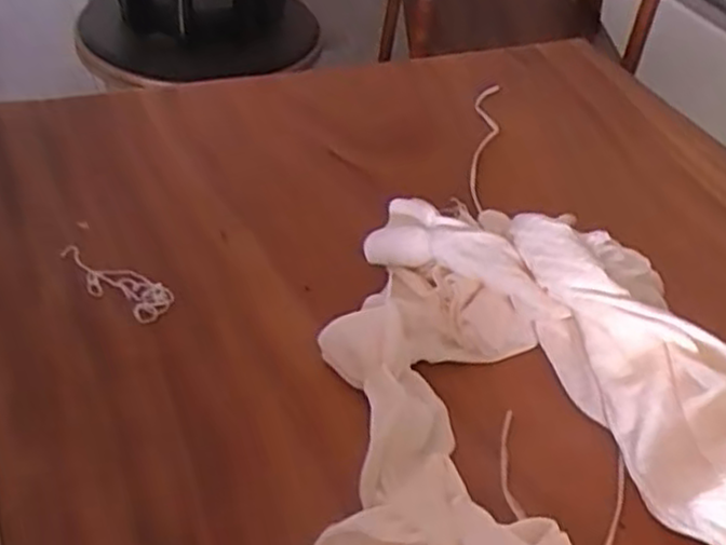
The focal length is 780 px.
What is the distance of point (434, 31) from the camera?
1.639m

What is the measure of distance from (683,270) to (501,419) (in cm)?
27.4

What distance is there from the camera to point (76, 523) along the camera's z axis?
462 millimetres

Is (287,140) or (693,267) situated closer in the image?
(693,267)

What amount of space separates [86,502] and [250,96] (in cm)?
52.5

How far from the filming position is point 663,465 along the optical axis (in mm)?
521

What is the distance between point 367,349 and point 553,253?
16.3 centimetres

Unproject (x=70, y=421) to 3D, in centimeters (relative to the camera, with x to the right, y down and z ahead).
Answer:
(-19.8, 10.1, 52.5)

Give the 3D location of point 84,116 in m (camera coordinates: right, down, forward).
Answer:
(-0.279, -0.157, 0.780)

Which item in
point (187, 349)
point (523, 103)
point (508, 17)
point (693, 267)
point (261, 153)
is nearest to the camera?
point (187, 349)

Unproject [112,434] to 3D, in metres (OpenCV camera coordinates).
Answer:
(-0.168, 0.109, 0.520)

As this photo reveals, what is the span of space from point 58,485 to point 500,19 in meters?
1.403

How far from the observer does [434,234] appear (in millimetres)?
622

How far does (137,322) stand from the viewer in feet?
1.963

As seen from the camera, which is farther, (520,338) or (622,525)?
(520,338)

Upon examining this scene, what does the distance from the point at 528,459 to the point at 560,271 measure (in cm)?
14.3

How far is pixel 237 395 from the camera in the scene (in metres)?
0.547

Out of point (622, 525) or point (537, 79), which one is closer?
point (622, 525)

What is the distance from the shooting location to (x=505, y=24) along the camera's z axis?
1635 millimetres

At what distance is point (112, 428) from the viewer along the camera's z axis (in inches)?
20.57

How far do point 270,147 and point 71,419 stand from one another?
383 millimetres

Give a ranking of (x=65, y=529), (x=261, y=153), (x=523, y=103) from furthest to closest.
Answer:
(x=523, y=103)
(x=261, y=153)
(x=65, y=529)

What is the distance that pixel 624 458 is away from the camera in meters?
0.536
